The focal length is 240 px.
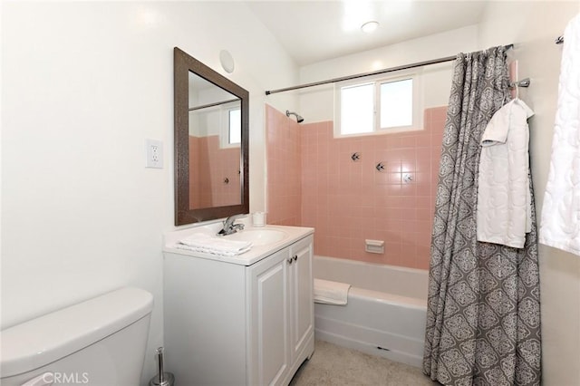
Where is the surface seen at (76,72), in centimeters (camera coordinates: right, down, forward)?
(-76, -43, 86)

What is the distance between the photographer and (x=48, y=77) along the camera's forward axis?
786 mm

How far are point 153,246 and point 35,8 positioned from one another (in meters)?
0.93

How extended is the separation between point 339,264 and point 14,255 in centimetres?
239

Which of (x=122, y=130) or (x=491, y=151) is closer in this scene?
(x=122, y=130)

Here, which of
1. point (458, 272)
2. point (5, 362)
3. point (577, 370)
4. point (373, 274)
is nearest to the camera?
point (5, 362)

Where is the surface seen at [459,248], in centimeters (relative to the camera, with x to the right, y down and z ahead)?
(98, 32, 138)

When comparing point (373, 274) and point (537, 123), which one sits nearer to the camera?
point (537, 123)

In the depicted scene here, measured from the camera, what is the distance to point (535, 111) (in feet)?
3.77

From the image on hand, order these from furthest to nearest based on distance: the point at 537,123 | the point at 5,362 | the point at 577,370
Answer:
the point at 537,123
the point at 577,370
the point at 5,362

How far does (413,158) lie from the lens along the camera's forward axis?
230 cm

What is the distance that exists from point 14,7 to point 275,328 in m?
1.51

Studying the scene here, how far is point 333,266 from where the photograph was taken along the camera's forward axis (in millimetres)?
2617

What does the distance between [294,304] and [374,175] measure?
159 centimetres

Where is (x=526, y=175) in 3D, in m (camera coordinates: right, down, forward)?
(1.11, -0.08, 1.13)

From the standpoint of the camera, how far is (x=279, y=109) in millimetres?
2316

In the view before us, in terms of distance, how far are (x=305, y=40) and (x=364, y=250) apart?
2.16 meters

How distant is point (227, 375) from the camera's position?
1035mm

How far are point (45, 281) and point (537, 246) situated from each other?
6.58 ft

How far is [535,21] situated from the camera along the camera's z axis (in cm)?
112

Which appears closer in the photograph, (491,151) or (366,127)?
(491,151)

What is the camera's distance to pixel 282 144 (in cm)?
235

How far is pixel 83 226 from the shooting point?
879 millimetres
